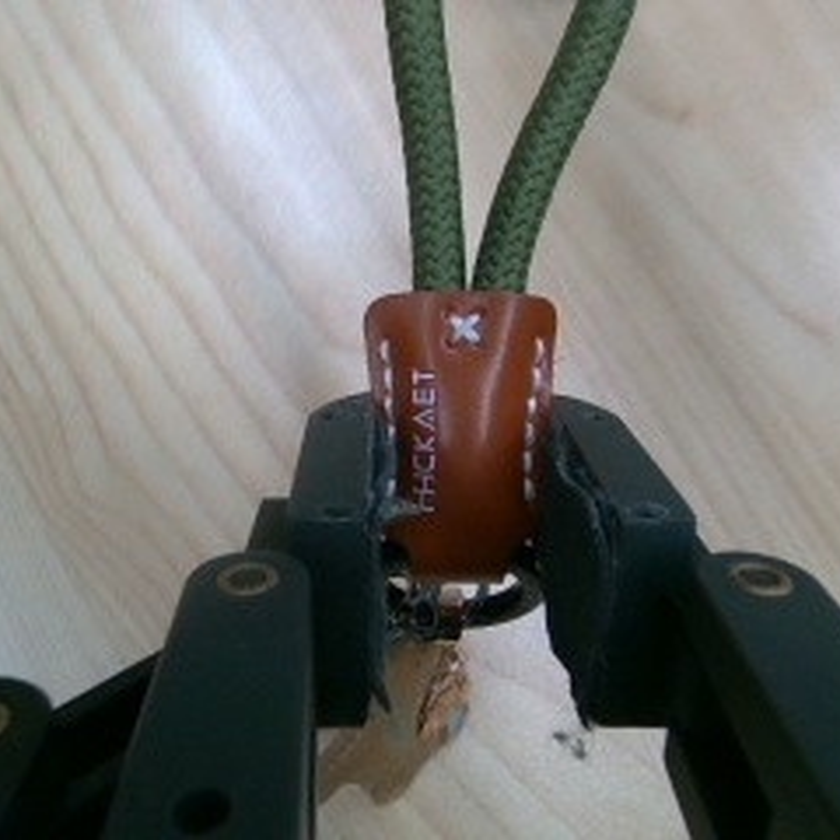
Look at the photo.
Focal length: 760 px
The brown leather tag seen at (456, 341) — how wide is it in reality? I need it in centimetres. 1.9 centimetres.
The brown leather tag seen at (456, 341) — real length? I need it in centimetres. 3.4 centimetres.
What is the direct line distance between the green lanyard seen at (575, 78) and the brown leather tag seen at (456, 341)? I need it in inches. 1.3 inches.
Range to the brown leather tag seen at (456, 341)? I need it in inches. 3.4 inches.
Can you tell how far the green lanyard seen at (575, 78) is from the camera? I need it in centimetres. 8.8 centimetres.
